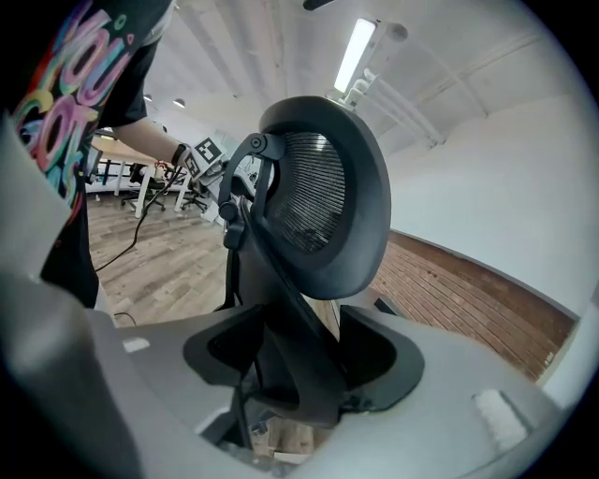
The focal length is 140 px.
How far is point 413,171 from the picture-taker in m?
1.534

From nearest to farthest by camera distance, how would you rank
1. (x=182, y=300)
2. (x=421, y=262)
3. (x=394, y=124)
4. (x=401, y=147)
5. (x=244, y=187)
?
(x=244, y=187) → (x=182, y=300) → (x=421, y=262) → (x=394, y=124) → (x=401, y=147)

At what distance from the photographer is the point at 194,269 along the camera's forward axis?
45.73 inches

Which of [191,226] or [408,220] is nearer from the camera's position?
[408,220]

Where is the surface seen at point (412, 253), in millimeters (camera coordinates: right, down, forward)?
(1150, 177, 1230)

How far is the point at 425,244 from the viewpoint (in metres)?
1.105

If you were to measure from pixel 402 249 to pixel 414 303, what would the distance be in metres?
0.626

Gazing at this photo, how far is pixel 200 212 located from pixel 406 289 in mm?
3197

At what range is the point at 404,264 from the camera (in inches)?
49.62

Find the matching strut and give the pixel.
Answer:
(299, 355)

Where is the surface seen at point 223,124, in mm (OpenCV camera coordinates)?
(-2927, -4223, 4169)

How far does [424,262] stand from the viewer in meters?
1.045

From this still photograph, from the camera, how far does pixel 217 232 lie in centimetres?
205.1

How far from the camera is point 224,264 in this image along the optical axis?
1.498 metres

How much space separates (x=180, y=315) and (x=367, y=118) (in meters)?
3.494

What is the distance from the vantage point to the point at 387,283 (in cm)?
135.2

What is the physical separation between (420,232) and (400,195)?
75.0cm

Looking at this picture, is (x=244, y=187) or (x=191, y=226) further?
(x=191, y=226)
